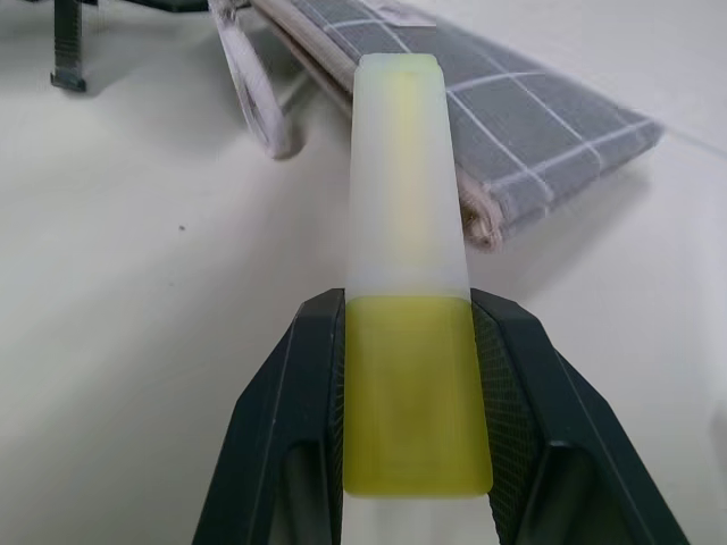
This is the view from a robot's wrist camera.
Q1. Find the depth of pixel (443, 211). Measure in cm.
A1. 10.0 centimeters

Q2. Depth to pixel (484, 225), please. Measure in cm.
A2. 11.9 centimeters

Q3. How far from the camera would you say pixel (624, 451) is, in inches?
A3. 2.3 inches

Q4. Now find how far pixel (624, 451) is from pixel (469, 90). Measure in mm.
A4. 129 millimeters

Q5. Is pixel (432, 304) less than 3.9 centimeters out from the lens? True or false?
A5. False

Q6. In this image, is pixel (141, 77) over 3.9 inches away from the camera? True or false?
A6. True

